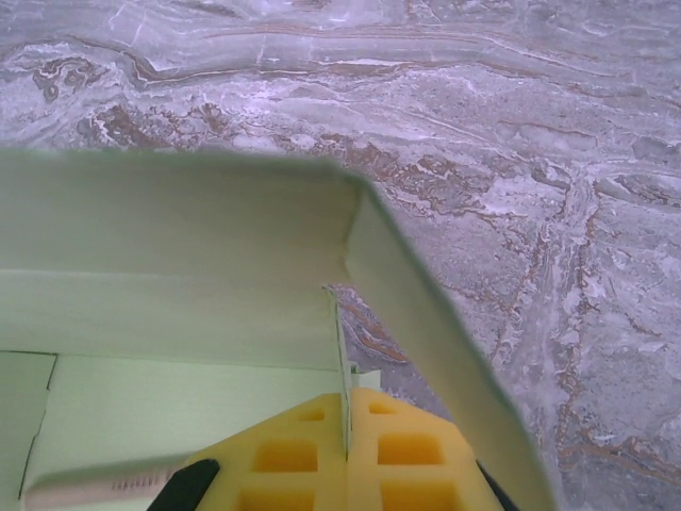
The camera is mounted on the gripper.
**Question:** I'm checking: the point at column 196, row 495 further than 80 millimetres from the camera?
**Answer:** nope

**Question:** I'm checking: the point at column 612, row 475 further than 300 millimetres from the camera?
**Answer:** nope

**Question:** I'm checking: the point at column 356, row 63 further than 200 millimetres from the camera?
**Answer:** yep

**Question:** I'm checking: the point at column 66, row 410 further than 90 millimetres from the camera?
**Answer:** yep

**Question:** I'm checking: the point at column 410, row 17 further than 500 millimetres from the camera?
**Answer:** nope

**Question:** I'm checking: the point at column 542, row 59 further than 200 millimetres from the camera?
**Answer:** yep

